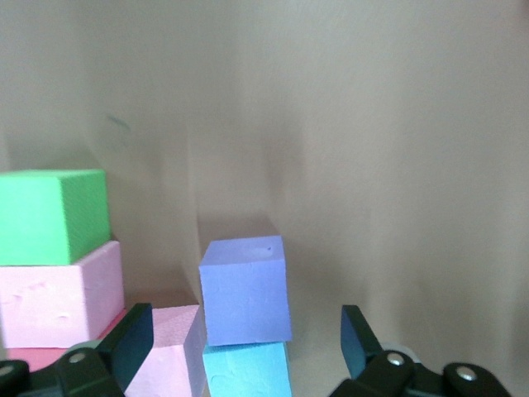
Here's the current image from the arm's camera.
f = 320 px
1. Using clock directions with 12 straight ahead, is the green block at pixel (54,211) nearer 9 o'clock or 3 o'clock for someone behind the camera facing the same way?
9 o'clock
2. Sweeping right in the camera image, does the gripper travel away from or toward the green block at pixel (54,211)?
away from
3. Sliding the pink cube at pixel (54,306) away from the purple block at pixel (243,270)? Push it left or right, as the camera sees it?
left
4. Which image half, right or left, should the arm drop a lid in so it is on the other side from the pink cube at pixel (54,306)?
right
